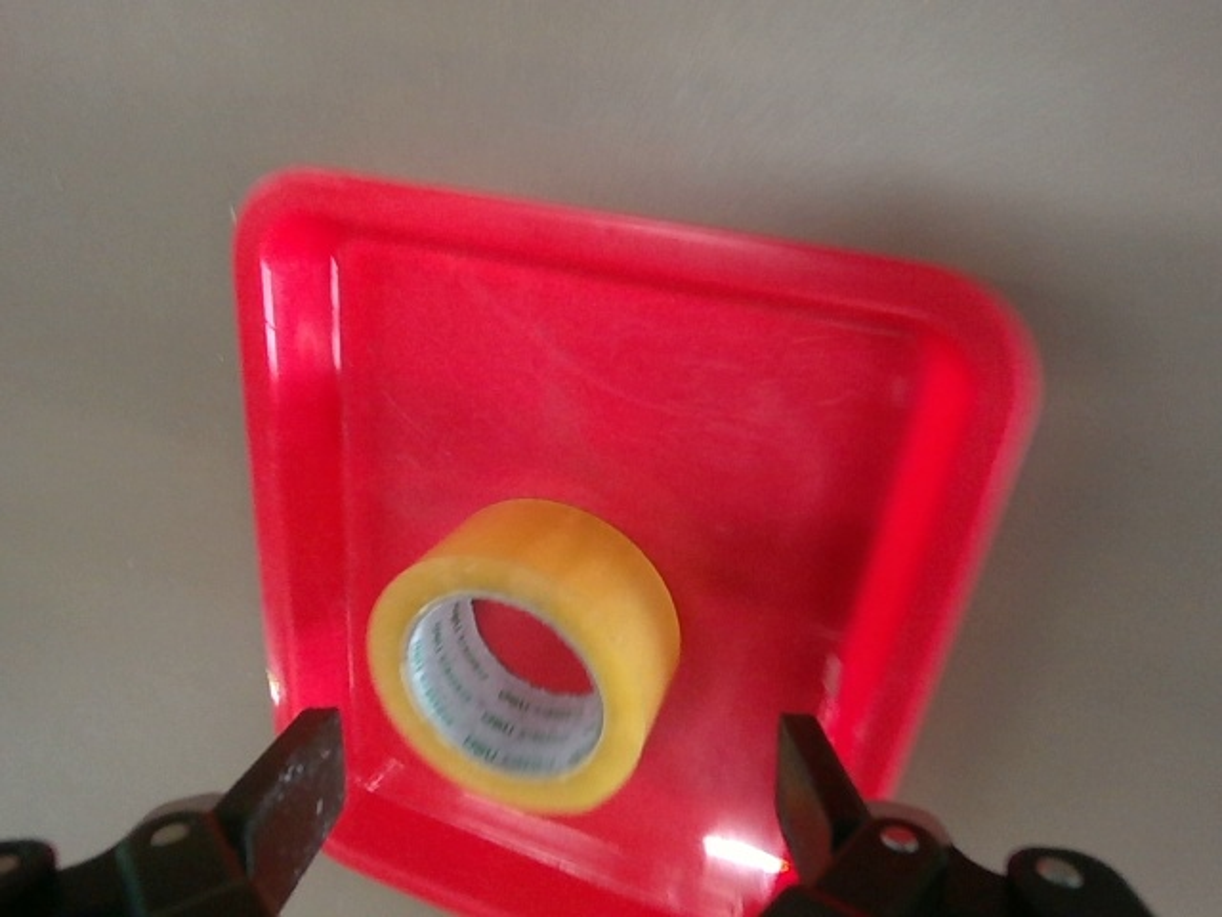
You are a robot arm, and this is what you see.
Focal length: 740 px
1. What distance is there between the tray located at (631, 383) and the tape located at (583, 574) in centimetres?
7.0 cm
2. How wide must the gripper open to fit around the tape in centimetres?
11.1 cm
